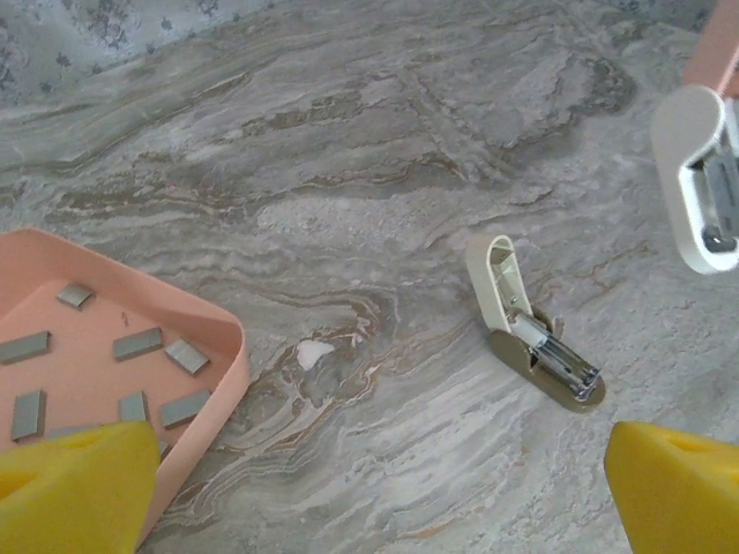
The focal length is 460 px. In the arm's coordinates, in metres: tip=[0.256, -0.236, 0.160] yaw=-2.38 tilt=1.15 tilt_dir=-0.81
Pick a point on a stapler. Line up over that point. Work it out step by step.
Stapler: at (694, 124)
Where the gripper would land: below the picture
Error right in the picture ≈ 0.108 m
Error up in the picture ≈ 0.109 m
Picture right, in the arm's axes = (cos(yaw), sin(yaw)) = (cos(-2.38), sin(-2.38)) = (-0.724, -0.690)
Picture up, in the arm's axes = (-sin(yaw), cos(yaw)) = (0.690, -0.724)
Move = error right × picture right + error up × picture up = 0.108 × (-0.724, -0.690) + 0.109 × (0.690, -0.724) = (-0.003, -0.153) m
Goal = tip + move = (0.256, -0.236) + (-0.003, -0.153) = (0.253, -0.389) m
Length of the move = √((-0.003)² + (-0.153)²) = 0.153 m
Lined up to begin with (within 0.02 m)? 0.153 ≥ 0.02, so no
